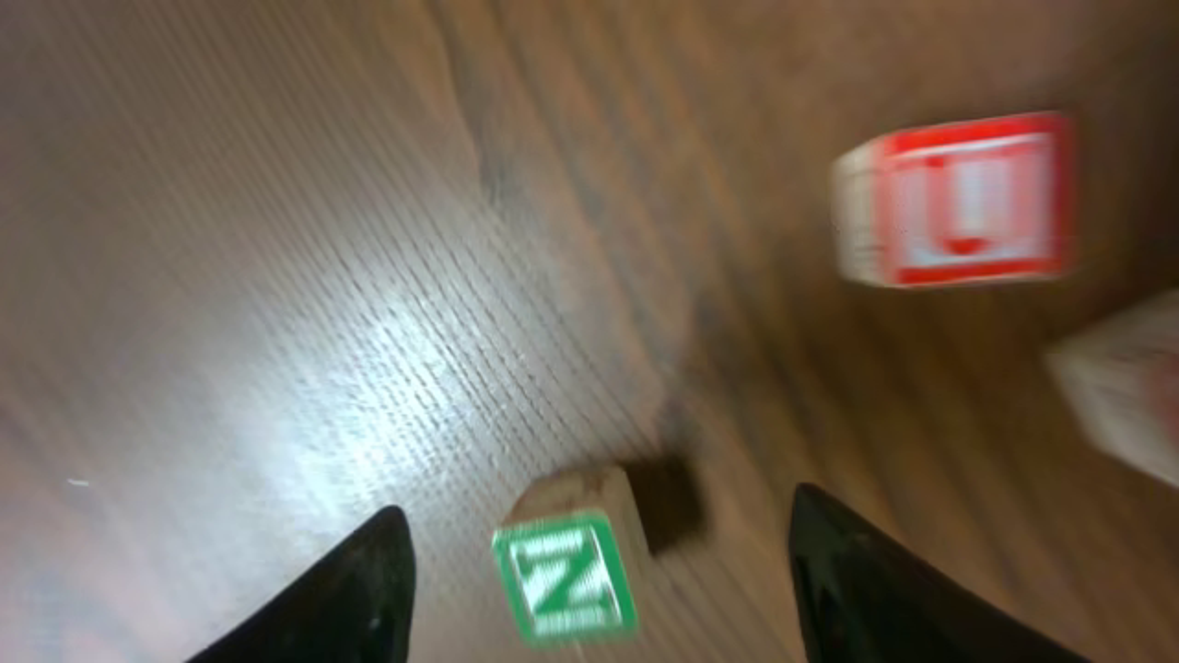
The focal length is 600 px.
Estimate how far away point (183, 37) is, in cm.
17.0
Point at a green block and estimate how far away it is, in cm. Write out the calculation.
Pixel: (559, 560)
Edges: (507, 595), (622, 567)
Size in pixels = √((622 - 507)² + (595 - 567)²) = 118 px
Physical size ≈ 2.9 cm
Depth = focal length · physical size / size in pixels = 600 · 2.9 / 118 = 14.7 cm
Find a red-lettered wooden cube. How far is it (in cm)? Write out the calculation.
Pixel: (951, 190)
Edges: (948, 123), (960, 283)
Size in pixels = √((960 - 948)² + (283 - 123)²) = 160 px
Physical size ≈ 3.0 cm
Depth = focal length · physical size / size in pixels = 600 · 3.0 / 160 = 11.2 cm
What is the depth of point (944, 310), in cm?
14.2
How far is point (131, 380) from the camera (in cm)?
19.1
